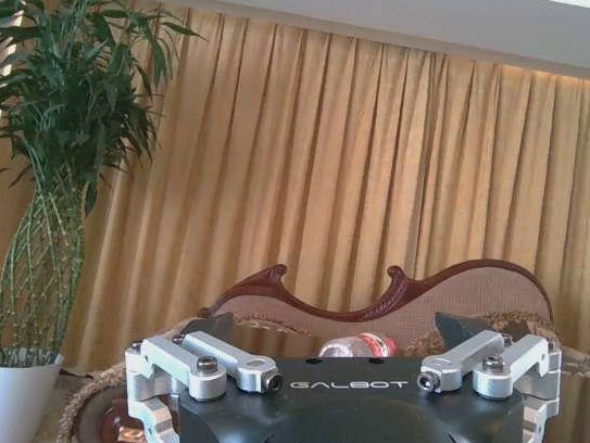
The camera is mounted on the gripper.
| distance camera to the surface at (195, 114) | 2.6 metres |
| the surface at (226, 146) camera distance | 2.6 metres |
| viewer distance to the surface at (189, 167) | 2.6 metres |
